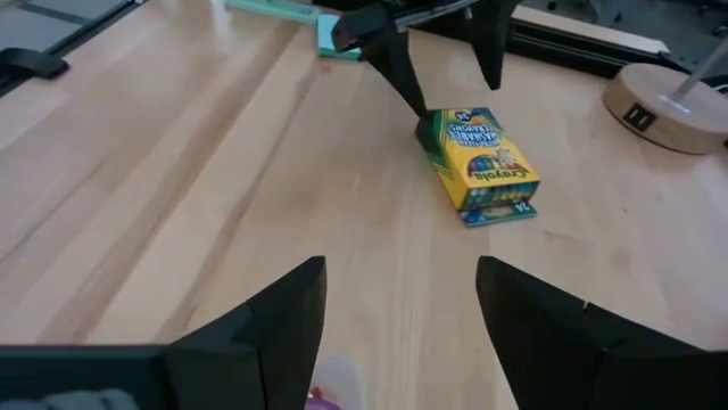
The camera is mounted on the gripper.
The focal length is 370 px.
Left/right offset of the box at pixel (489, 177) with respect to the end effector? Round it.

The horizontal offset in the image from the tool tip to the box at pixel (489, 177) is 9 cm to the right.

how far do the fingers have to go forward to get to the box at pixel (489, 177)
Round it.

Along where the gripper points, the separation between its tips and the box at pixel (489, 177) is 19 cm.

